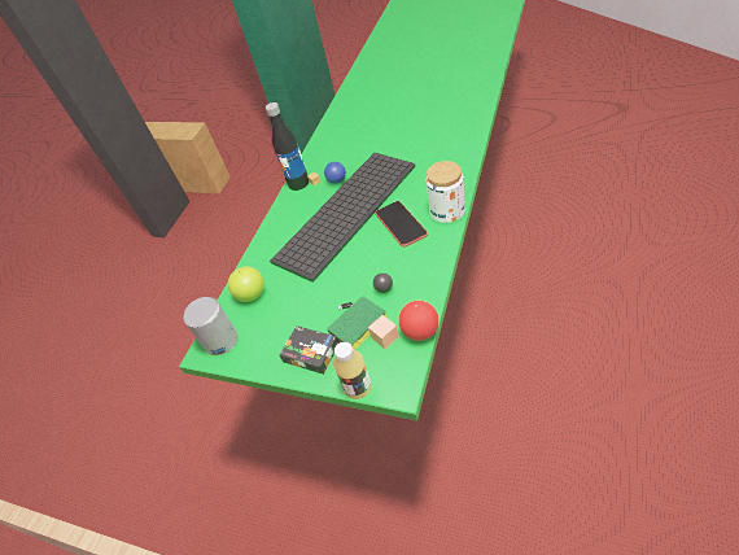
The depth of the can at pixel column 210, row 326 is 40 inches.
From the viewpoint of this photo, the keyboard at pixel column 341, row 217 is 50 inches away.
The sponge at pixel column 355, row 322 sits 41 inches from the camera.
As for the jar at pixel column 445, row 191 and point column 259, row 192, the farther away is point column 259, row 192.
The distance separating the keyboard at pixel column 341, row 217 and point column 259, row 192 is roughly 50 inches.
The distance separating the jar at pixel column 445, row 191 and the can at pixel column 210, row 326 is roughly 22 inches.
Out of point column 259, row 278 and point column 370, row 130, the one further from the camera is point column 370, row 130.
